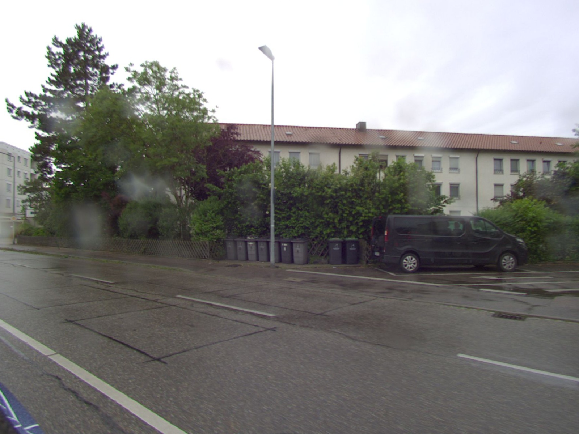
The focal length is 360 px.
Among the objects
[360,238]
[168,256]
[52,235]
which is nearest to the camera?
[360,238]

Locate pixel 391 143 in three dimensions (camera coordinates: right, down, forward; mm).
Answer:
(9926, -6982, 35266)

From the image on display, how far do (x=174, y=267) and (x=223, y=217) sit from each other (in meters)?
3.79

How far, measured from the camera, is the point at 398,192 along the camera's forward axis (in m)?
14.5

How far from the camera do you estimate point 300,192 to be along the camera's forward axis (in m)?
15.2

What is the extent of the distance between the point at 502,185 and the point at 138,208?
34.7m

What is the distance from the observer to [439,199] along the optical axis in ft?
50.3

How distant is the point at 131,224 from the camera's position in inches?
789

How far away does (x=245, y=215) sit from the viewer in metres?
16.5

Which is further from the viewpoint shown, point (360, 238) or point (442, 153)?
point (442, 153)

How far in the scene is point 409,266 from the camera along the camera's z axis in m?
12.2

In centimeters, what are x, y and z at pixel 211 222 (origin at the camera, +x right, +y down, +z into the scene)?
(-359, 25, 1665)

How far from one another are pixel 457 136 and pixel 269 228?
31.7 metres

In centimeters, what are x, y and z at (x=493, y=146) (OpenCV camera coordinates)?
(2077, -696, 3682)

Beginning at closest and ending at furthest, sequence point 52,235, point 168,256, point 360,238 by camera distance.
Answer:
point 360,238, point 168,256, point 52,235

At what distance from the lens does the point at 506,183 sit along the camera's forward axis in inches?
1451

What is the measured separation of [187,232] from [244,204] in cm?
335

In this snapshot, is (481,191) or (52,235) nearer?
(52,235)

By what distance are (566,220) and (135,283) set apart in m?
20.7

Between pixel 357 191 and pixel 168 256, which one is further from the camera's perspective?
pixel 168 256

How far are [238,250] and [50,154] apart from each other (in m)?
18.2

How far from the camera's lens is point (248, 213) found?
1675cm

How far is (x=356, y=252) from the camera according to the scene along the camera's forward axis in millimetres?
14478
